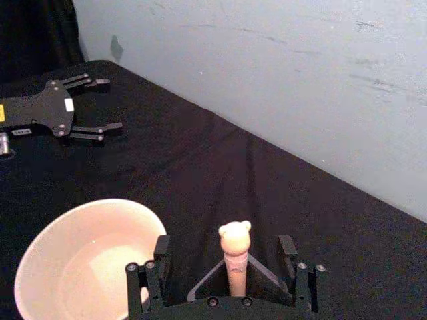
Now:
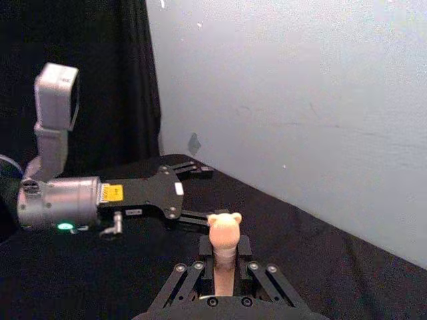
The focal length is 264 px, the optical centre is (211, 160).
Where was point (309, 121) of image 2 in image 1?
[220, 23]
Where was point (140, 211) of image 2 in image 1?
[28, 130]
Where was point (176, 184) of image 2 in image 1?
[66, 100]
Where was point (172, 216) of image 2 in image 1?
[61, 133]
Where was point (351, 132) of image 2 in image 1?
[256, 36]
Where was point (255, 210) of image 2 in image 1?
[173, 118]
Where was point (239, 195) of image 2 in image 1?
[160, 104]
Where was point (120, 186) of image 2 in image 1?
[1, 106]
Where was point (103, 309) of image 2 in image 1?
[17, 218]
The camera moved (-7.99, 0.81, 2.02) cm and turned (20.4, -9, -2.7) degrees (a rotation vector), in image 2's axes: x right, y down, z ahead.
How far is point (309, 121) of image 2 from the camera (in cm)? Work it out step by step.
Match in image 1: (220, 23)
Lens distortion: small
Corrected for the turn = (220, 23) rotated by (-20.4, 9, 2.7) degrees = (263, 128)
Parallax in x = 263 - 309 = -46 px
Pixels from centre = 263 - 211 = 52 px
Depth = (focal length * move right - pixels from centre * move ahead) / parallax = (264 * (-7.99) - 52 * 2.02) / (-46) = (-2109.36 - 105.04) / (-46) = -2214.4 / (-46) = 48.1 cm
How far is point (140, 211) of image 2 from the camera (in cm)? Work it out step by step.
Match in image 1: (28, 130)
Lens distortion: small
Corrected for the turn = (28, 130) rotated by (-20.4, 9, 2.7) degrees = (81, 217)
Parallax in x = 81 - 140 = -59 px
Pixels from centre = 81 - 211 = -130 px
Depth = (focal length * move right - pixels from centre * move ahead) / parallax = (264 * (-7.99) - (-130) * 2.02) / (-59) = (-2109.36 - (-262.6)) / (-59) = -1846.76 / (-59) = 31.3 cm
